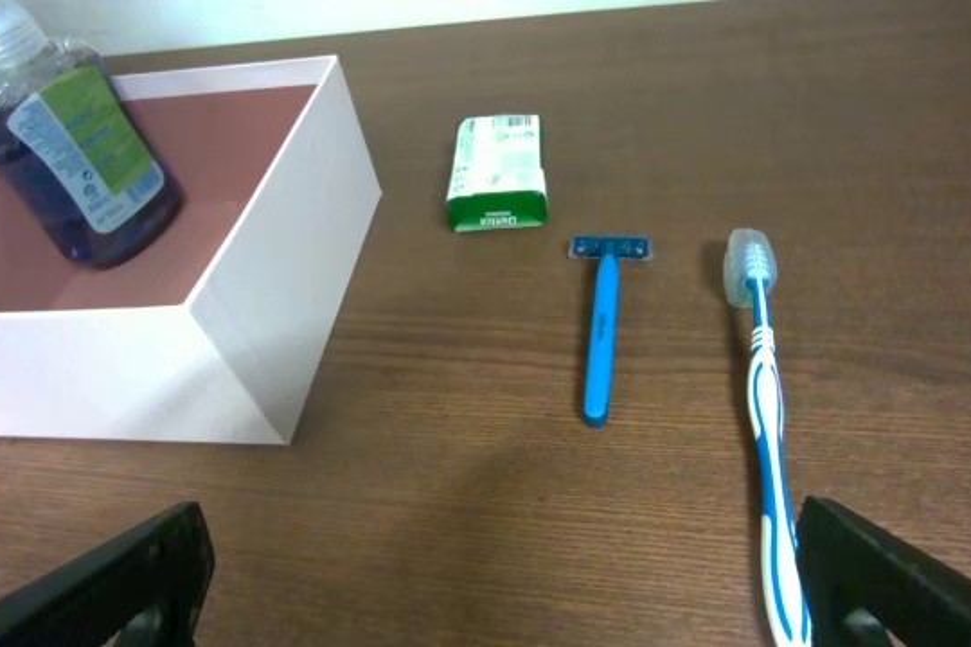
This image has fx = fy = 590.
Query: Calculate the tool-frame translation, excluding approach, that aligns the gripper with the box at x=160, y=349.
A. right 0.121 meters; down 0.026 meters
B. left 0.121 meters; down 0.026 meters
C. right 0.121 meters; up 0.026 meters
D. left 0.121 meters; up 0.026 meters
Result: B
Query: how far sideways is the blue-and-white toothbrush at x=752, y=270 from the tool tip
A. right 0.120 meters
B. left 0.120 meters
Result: A
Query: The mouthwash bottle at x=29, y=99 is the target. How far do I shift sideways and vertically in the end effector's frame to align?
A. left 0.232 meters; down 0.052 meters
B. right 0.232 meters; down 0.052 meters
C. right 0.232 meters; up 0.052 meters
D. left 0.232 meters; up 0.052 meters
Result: D
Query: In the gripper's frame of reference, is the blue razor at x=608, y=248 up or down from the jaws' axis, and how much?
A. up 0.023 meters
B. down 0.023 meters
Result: B
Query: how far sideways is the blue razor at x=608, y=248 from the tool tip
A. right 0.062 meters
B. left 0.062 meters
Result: A
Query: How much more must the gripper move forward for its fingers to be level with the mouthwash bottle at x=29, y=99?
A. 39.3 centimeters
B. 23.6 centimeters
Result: B
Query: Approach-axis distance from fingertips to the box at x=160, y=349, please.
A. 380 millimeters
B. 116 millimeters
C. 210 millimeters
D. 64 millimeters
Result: B
